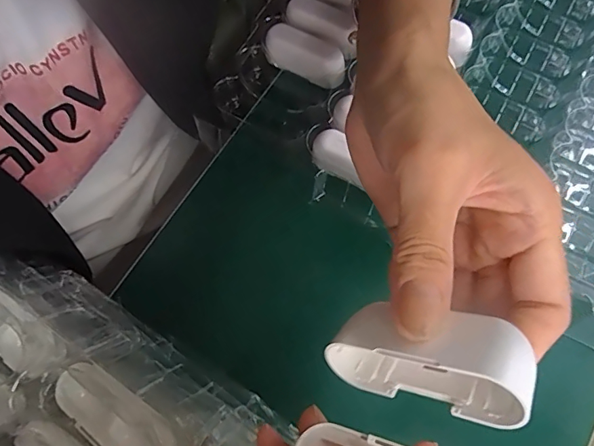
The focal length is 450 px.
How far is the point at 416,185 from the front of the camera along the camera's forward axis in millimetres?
151

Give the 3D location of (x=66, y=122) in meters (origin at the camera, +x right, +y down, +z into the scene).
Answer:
(-0.131, -0.057, 0.260)

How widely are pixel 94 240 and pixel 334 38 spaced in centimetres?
23.9

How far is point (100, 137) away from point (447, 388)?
249mm

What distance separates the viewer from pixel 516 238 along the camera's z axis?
0.544 ft

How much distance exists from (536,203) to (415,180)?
0.047 meters

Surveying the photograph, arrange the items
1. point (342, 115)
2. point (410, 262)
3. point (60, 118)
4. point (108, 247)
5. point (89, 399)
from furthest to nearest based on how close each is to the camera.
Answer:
point (108, 247)
point (342, 115)
point (60, 118)
point (89, 399)
point (410, 262)

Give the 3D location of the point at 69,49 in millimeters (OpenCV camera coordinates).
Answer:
(-117, -90, 238)

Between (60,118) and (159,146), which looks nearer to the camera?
(60,118)

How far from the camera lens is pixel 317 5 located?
0.345 metres

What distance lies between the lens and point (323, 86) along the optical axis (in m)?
0.347

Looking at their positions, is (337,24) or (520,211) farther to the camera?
(337,24)

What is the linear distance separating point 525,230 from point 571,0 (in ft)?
1.029

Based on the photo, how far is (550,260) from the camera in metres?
0.160

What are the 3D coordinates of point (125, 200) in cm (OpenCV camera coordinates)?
(-13.7, -1.8, 36.8)

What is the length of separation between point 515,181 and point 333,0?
0.808ft

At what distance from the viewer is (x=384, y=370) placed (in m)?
0.161

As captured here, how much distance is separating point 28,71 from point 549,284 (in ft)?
0.835

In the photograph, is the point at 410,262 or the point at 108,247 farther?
the point at 108,247

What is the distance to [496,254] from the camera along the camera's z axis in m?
0.175

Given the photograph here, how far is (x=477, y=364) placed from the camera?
0.127 m

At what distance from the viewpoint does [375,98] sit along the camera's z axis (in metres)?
0.184

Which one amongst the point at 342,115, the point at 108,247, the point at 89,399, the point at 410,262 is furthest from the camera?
the point at 108,247
